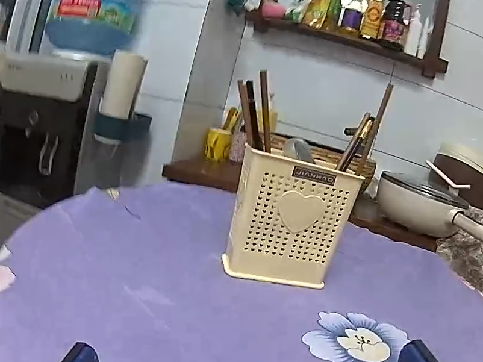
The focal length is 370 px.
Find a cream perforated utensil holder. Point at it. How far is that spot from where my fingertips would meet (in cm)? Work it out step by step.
Where the fingertips would meet: pixel (245, 333), depth ≈ 13.1 cm
Cream perforated utensil holder: pixel (292, 209), depth ≈ 43.1 cm
Forward = object depth - fingertip depth = 43.1 - 13.1 = 30.0 cm
Right of the fingertips ≈ 5.4 cm
Down from the fingertips ≈ -6.6 cm
Straight-line distance = sqrt(forward^2 + right^2 + down^2) = sqrt(30.0^2 + 5.4^2 + (-6.6)^2) = 31.2 cm
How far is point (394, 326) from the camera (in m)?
0.420
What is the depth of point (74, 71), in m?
0.768
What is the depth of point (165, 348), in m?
0.293
